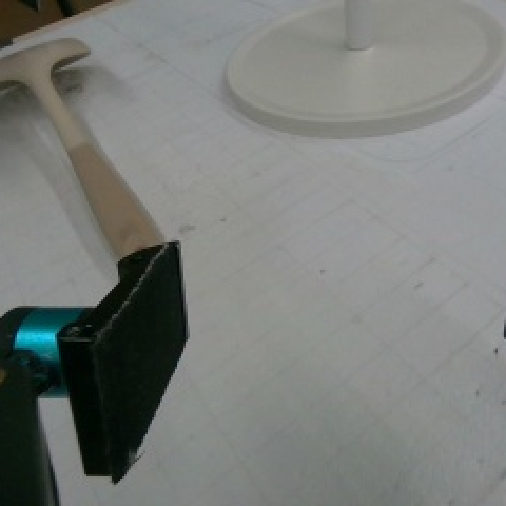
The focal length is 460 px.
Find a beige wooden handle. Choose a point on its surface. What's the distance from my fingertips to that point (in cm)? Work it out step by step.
Where the fingertips would meet: pixel (335, 279), depth: about 11.2 cm
Beige wooden handle: pixel (127, 224), depth: about 23.4 cm
Forward = object depth - fingertip depth = 23.4 - 11.2 = 12.2 cm
Right of the fingertips: about -9.7 cm
Down from the fingertips: about -2.1 cm
Distance = sqrt(forward^2 + right^2 + down^2) = sqrt(12.2^2 + (-9.7)^2 + (-2.1)^2) = 15.7 cm
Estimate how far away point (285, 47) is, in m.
0.367
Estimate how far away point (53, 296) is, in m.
0.231
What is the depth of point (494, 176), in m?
0.243
